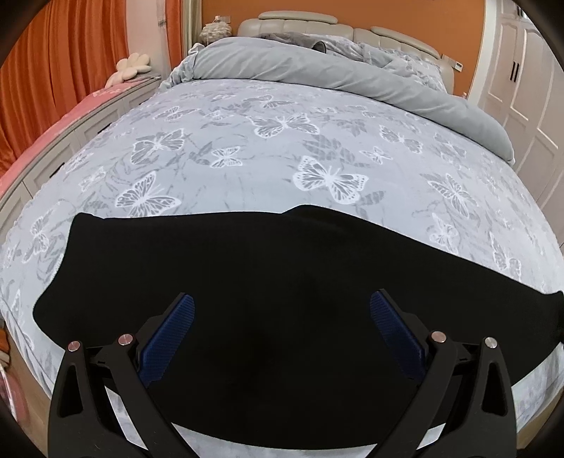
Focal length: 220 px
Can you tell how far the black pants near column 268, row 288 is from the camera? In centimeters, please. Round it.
15 cm
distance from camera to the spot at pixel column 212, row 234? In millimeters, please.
184 mm
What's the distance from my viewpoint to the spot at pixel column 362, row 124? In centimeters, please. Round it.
48 cm
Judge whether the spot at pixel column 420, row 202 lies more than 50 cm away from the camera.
No
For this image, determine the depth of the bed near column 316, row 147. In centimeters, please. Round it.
38 cm
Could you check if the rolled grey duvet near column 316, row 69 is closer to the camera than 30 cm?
No
